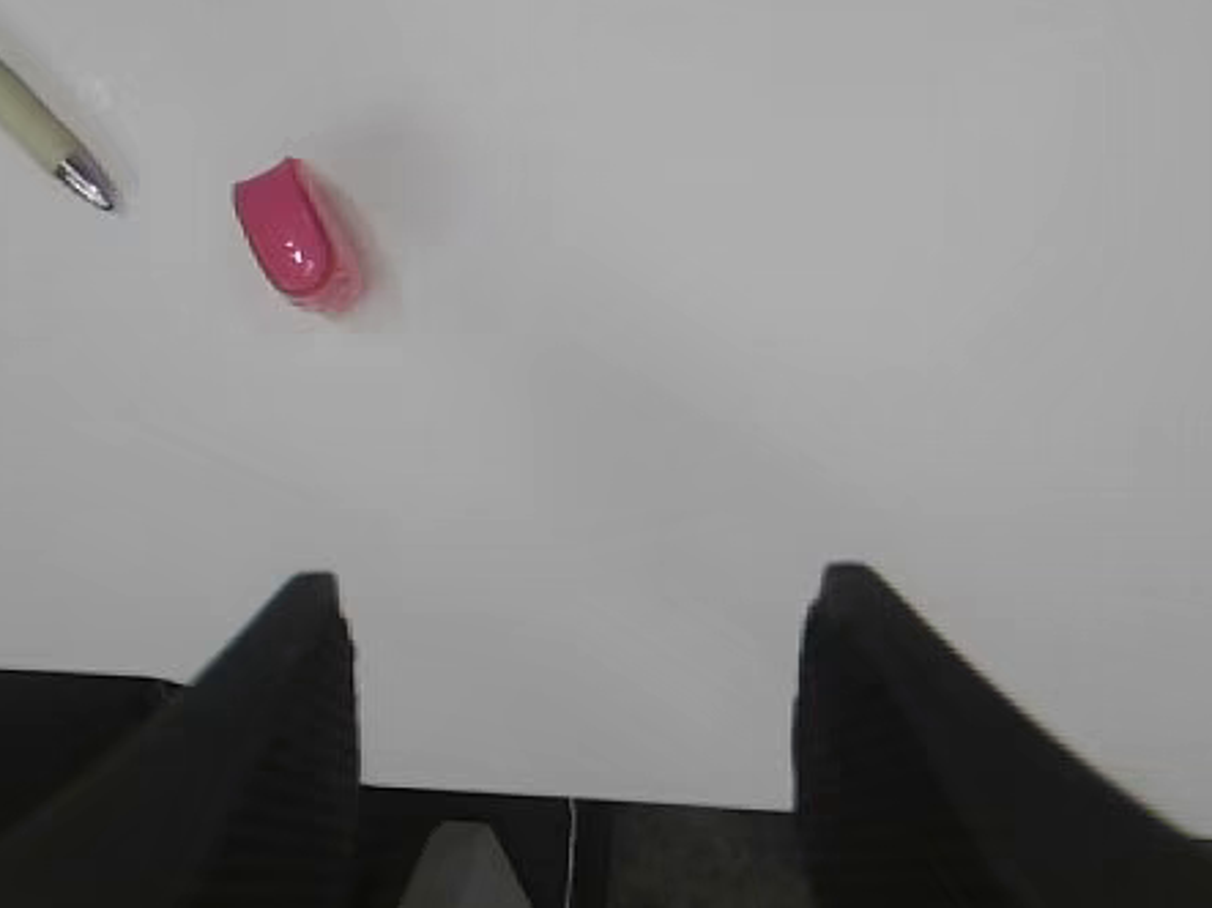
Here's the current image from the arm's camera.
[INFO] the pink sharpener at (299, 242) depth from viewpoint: 13 inches
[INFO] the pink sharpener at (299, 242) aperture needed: 1 inch
